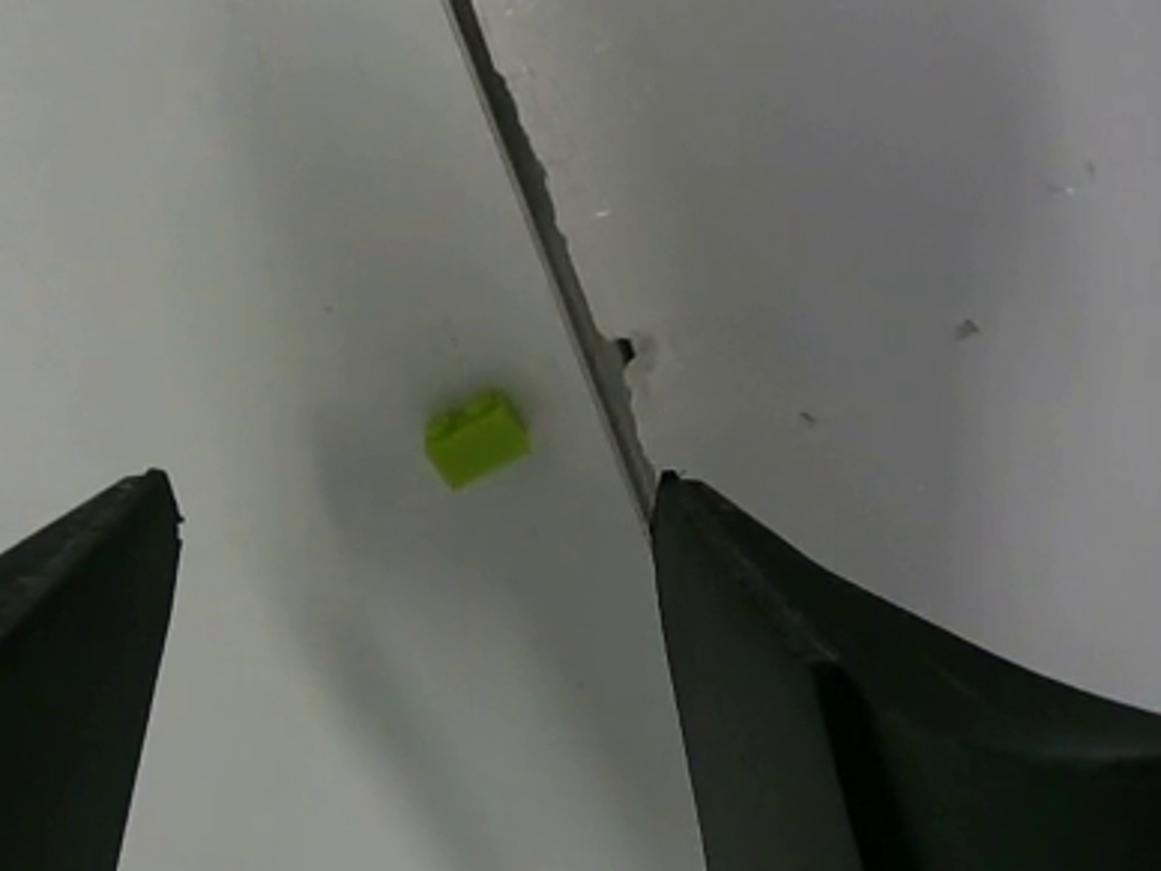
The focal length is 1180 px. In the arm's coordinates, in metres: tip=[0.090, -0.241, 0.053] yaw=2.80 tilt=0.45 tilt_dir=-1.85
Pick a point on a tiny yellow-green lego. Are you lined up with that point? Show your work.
Tiny yellow-green lego: pixel (474, 438)
Spot straight below the gripper: (431, 341)
Error right in the picture ≈ 0.008 m
Error up in the picture ≈ -0.015 m
Picture right, in the arm's axes = (cos(yaw), sin(yaw)) = (cos(2.80), sin(2.80)) = (-0.942, 0.335)
Picture up, in the arm's axes = (-sin(yaw), cos(yaw)) = (-0.335, -0.942)
Move = error right × picture right + error up × picture up = 0.008 × (-0.942, 0.335) + (-0.015) × (-0.335, -0.942) = (-0.003, 0.017) m
Target = tip + move = (0.090, -0.241) + (-0.003, 0.017) = (0.087, -0.224) m
Length of the move = √((-0.003)² + 0.017²) = 0.017 m
Lined up (within 0.02 m)? 0.017 < 0.02, so yes
